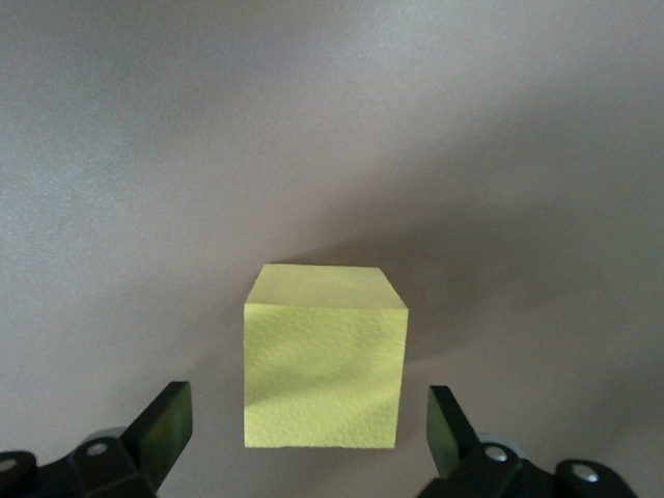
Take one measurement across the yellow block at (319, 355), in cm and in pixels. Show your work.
True size ≈ 5.7 cm
Edge pixels: (245, 355), (402, 357)
Size in the image = √((402 − 245)² + (357 − 355)²) = 157 px
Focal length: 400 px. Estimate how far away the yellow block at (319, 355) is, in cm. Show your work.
Distance from the camera = focal length × true size / size in the image = 400 × 5.7 / 157 = 14.5 cm
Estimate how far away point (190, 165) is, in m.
0.19
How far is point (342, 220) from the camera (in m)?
0.20
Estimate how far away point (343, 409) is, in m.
0.15
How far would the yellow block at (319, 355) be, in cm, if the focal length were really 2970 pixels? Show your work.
Distance from the camera = focal length × true size / size in the image = 2970 × 5.7 / 157 = 107.8 cm
